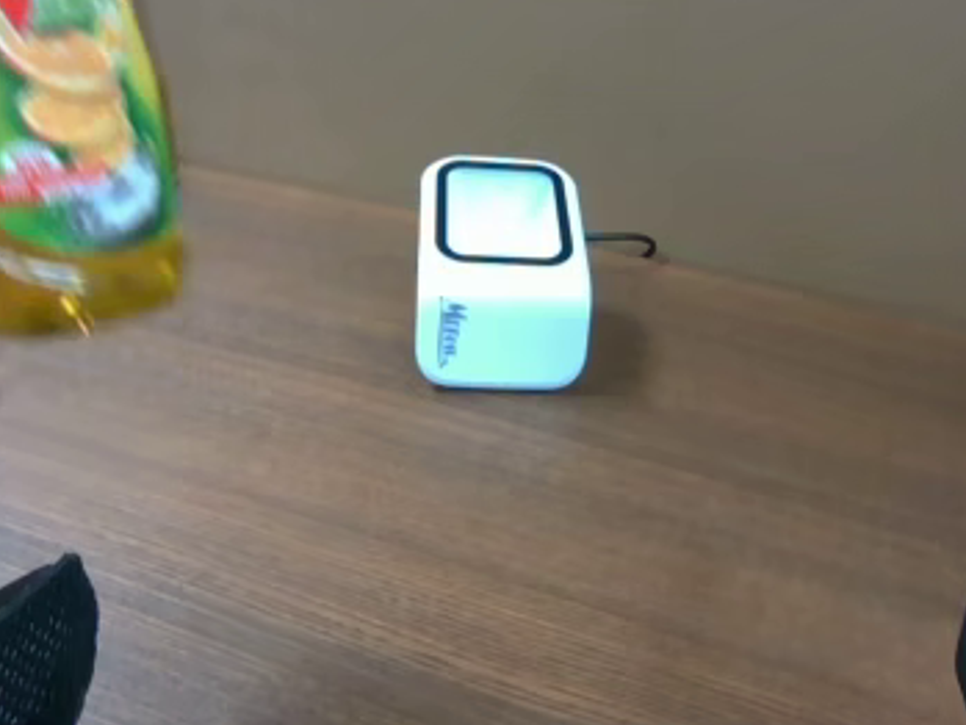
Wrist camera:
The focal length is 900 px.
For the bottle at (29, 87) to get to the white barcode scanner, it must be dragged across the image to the right.
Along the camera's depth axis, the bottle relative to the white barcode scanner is closer.
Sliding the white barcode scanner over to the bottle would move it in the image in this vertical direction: up.
